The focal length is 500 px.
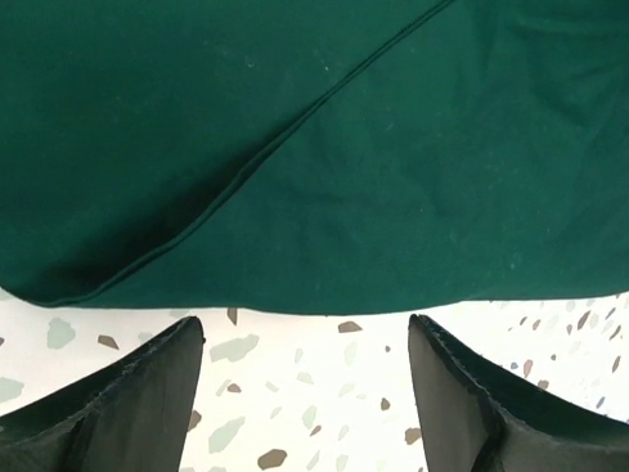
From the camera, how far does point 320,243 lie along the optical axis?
255mm

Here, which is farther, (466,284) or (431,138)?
(466,284)

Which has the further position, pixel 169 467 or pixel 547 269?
pixel 547 269

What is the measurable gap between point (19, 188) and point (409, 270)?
18.7 centimetres

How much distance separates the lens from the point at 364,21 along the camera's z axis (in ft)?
0.748

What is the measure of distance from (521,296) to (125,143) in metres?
0.262

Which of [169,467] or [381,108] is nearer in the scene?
[169,467]

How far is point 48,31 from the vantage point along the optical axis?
0.170 meters

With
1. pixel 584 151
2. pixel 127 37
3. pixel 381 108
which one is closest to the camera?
pixel 127 37

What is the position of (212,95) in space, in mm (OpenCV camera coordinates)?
(-41, -57, 205)

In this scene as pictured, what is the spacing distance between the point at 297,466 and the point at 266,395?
65 millimetres

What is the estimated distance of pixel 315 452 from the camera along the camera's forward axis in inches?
12.16

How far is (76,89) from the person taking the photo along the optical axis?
0.180m

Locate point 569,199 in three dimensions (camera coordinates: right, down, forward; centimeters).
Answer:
(16.4, -2.3, 31.4)

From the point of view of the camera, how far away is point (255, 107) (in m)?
0.215

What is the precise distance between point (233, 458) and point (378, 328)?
0.110 m

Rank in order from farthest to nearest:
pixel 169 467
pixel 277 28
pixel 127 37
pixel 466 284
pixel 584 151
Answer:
pixel 584 151 → pixel 466 284 → pixel 277 28 → pixel 127 37 → pixel 169 467

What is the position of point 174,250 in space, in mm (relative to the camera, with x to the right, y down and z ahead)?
(-56, 6, 204)

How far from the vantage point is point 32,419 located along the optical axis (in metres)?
0.078

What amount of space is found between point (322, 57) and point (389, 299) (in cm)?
13.1

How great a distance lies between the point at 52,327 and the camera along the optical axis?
204 millimetres

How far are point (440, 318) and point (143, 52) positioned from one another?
0.238m

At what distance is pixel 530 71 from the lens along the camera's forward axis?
0.936 ft
